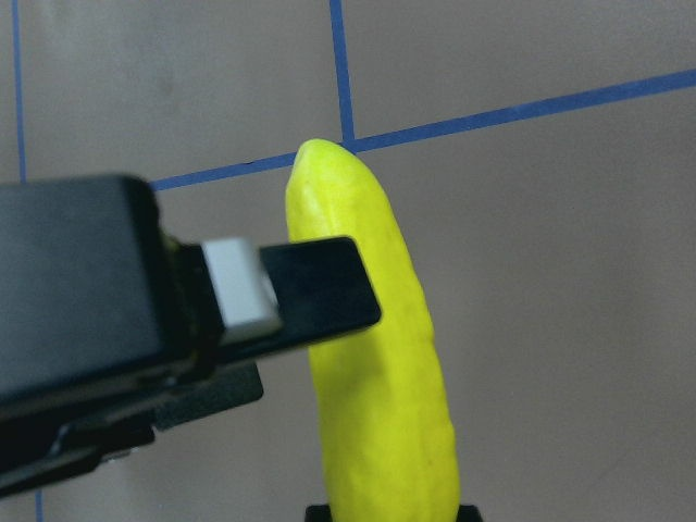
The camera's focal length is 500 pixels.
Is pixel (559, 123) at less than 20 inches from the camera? Yes.
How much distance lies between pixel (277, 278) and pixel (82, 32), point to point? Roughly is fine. 21 inches.
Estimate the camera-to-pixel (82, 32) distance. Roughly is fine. 20 inches.
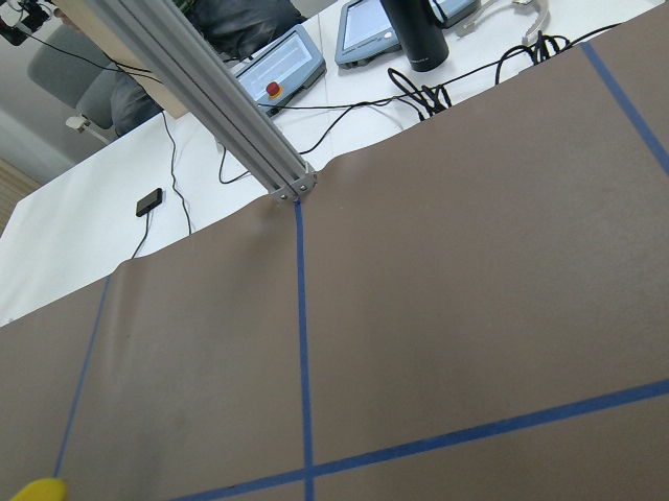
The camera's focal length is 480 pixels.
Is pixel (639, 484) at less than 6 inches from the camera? No.
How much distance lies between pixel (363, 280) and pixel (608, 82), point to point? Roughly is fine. 14 inches.
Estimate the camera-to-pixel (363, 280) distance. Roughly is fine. 22 inches.
